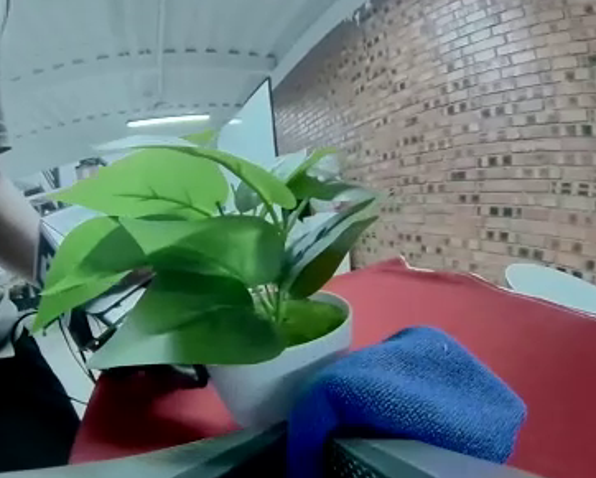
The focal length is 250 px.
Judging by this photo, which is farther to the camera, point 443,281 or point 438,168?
point 438,168

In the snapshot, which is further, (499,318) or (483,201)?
(483,201)

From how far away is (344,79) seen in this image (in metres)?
2.296

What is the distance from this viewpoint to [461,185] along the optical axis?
141.4cm

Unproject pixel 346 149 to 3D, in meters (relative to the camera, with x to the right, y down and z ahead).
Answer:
(0.458, -0.876, 2.417)

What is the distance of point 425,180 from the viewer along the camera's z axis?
5.457 ft

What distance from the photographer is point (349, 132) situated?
233.7cm

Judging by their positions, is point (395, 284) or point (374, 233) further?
point (374, 233)

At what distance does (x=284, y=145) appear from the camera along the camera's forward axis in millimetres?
3618

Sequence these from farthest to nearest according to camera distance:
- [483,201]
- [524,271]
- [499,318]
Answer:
[483,201], [524,271], [499,318]

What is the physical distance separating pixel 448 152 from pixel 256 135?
139.7 centimetres

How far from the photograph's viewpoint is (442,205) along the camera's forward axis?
1558mm

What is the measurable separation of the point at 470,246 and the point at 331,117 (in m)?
1.872

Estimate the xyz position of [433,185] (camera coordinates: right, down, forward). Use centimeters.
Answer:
(90.8, -39.4, 160.2)

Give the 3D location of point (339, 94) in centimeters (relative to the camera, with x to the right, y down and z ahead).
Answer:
(39.6, -142.9, 238.8)

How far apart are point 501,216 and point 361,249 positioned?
4.305ft

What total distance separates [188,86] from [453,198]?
4.675 meters

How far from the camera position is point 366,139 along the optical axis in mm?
2160

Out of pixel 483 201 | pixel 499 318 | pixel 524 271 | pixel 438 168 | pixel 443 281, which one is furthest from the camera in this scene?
pixel 438 168

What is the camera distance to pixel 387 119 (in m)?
1.905

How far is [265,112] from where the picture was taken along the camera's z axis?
1.806 meters

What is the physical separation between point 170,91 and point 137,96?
24.01 inches

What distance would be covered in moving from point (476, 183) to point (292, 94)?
2.686m
